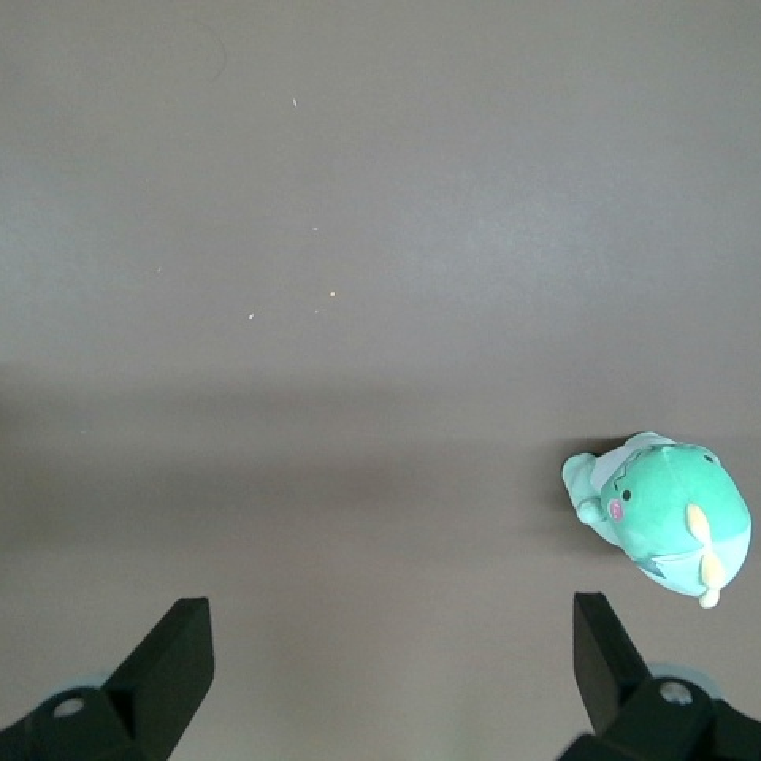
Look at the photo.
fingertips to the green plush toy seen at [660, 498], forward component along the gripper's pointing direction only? 26.9 cm
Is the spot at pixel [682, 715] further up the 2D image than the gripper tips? no
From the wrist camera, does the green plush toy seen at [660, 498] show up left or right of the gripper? right
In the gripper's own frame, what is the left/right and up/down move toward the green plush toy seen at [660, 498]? right by 17.6 cm; down by 5.5 cm
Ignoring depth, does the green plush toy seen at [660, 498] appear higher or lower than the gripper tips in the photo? higher
